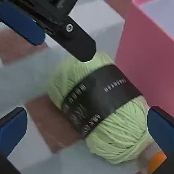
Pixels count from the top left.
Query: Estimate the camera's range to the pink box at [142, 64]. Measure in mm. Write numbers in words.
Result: Two hundred seventy millimetres
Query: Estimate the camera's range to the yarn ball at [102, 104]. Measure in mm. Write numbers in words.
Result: Two hundred thirteen millimetres
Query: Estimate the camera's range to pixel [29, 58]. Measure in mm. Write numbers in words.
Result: Three hundred seventeen millimetres
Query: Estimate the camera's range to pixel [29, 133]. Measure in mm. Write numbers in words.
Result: Two hundred fifty-nine millimetres
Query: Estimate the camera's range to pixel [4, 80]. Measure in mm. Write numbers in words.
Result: Two hundred ninety-three millimetres
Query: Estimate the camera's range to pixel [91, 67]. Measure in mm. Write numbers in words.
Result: Two hundred twenty-nine millimetres
